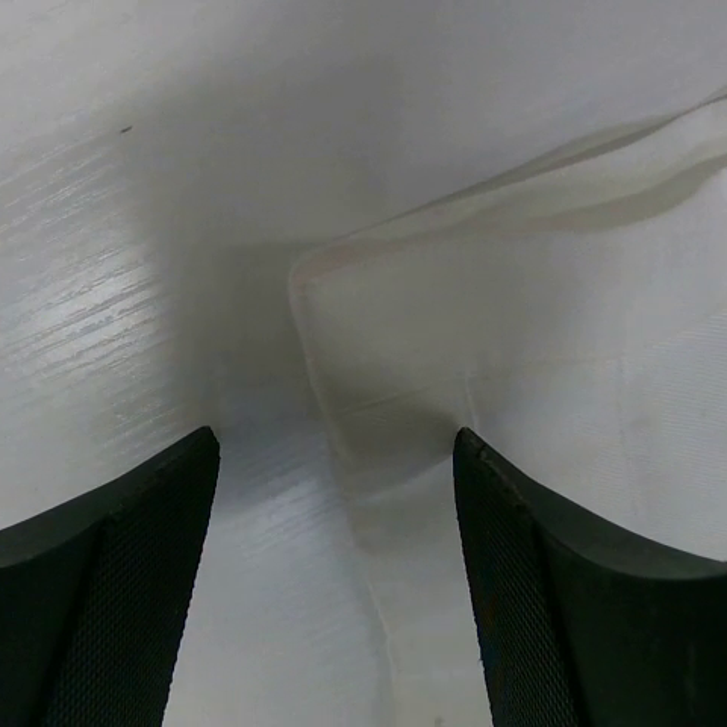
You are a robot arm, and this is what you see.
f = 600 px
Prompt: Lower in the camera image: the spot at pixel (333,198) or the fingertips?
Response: the fingertips

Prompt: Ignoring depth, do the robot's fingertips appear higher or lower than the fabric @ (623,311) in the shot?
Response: lower

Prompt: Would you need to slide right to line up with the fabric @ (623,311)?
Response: yes

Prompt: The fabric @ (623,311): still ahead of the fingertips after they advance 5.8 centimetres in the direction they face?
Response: no

